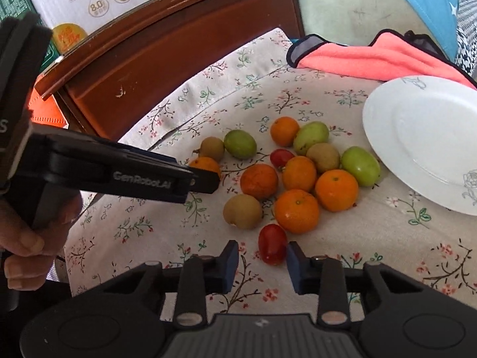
| the orange seen at 296,211 est. width (cm) | 3.2 |
| the red cherry tomato seen at 273,237 distance from lens (cm) | 16.8 |
| the plate depth estimate (cm) | 18.9 |
